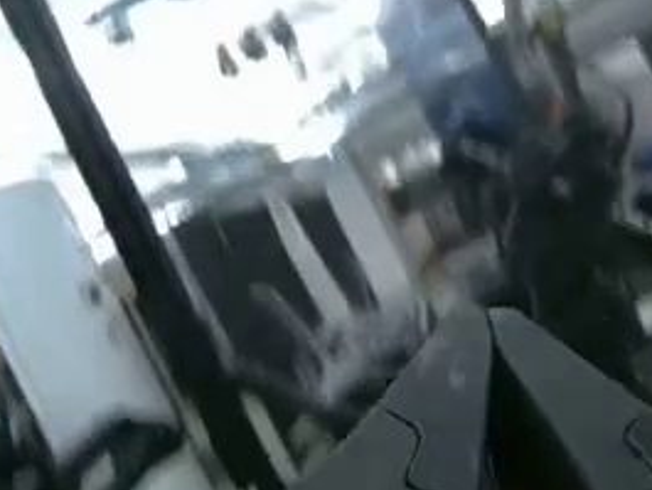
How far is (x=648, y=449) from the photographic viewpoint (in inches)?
2.57

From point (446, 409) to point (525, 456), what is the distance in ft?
0.046

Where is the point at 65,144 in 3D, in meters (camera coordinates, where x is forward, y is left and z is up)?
(0.814, 0.255, 0.101)

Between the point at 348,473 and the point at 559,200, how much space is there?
1.786 ft

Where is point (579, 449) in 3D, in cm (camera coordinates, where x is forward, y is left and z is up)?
(6.7, -2.2, -1.7)

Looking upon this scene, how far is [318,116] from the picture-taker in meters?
4.538

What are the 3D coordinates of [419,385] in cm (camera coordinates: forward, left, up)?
(8.1, -1.0, -1.4)

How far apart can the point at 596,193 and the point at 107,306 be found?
4.500 metres

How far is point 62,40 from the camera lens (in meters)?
0.819

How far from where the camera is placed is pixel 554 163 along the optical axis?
0.568 meters

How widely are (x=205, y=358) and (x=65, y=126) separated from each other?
0.873 feet

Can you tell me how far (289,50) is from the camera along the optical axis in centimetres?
450.7

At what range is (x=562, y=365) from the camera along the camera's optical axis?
0.085 meters

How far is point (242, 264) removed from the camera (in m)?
4.297

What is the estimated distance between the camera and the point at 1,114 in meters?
4.660

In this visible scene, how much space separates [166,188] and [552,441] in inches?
188.92

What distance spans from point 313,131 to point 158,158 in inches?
36.66

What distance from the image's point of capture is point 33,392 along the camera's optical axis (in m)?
4.419
